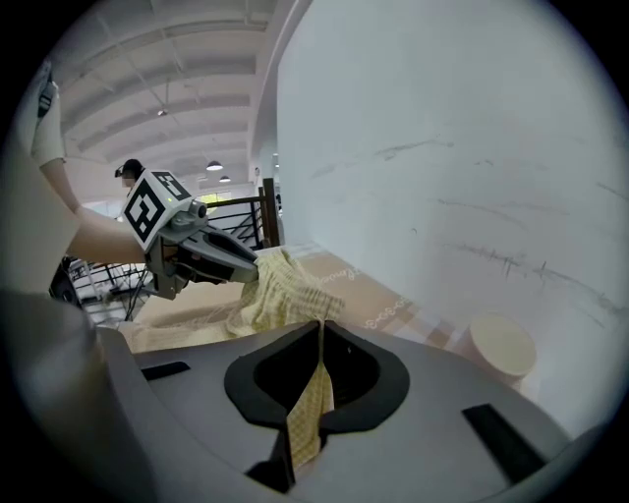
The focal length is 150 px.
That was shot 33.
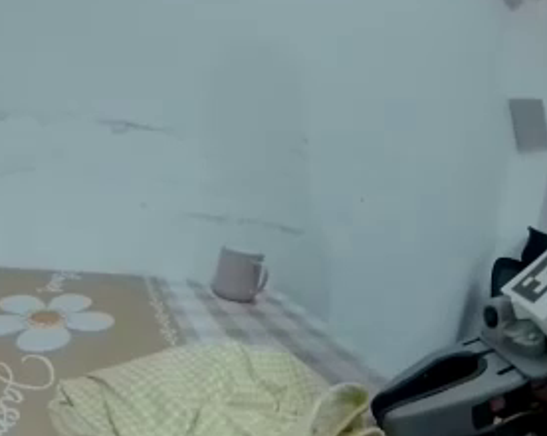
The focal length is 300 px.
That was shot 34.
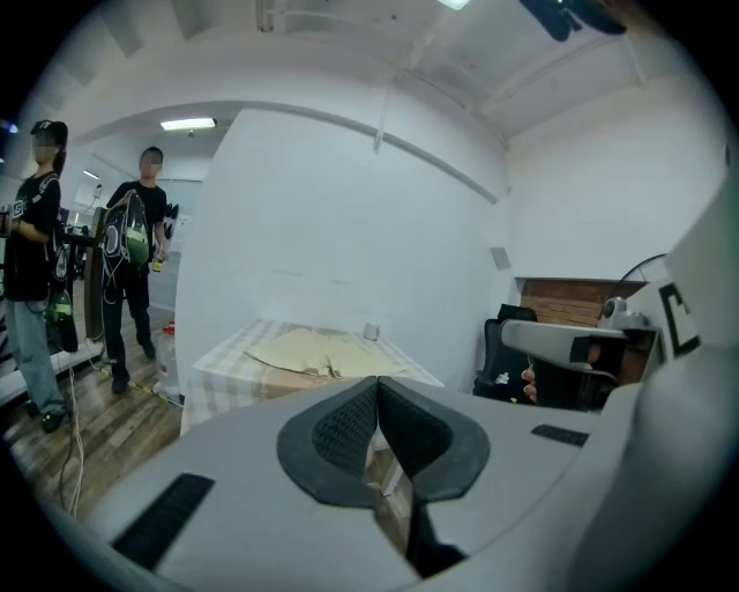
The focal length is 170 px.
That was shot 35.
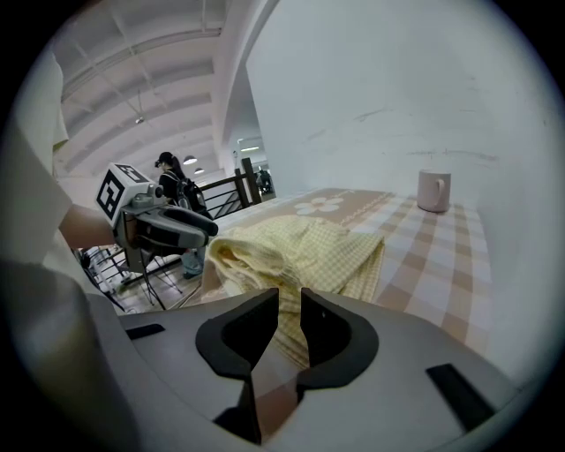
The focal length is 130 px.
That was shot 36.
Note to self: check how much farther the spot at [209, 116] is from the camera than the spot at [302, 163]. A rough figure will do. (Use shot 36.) 286 centimeters
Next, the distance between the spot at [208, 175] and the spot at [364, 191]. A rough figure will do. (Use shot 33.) 694 centimeters
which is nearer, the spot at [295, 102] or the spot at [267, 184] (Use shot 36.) the spot at [295, 102]
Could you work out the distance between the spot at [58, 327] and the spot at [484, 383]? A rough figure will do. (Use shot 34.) 42 centimeters
